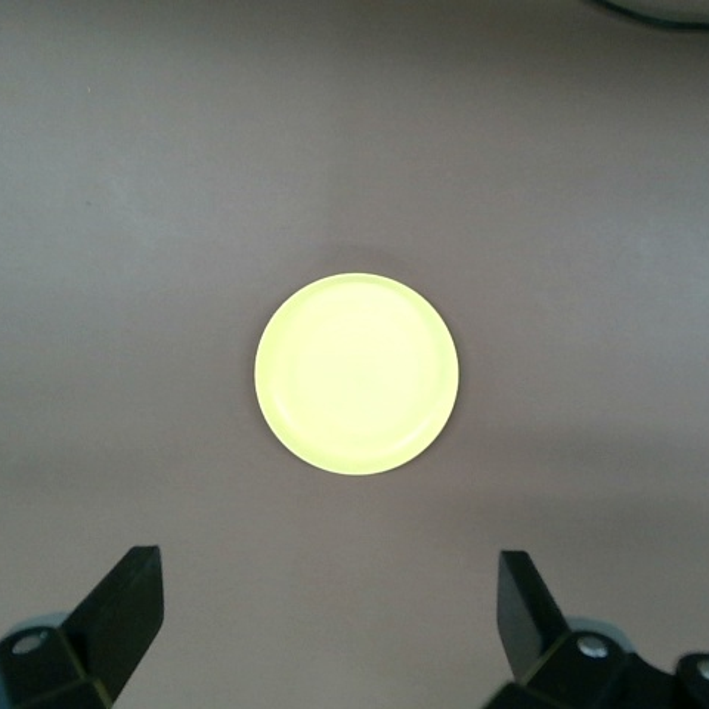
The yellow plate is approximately 7.3 inches in width.
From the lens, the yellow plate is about 21.0 inches away.
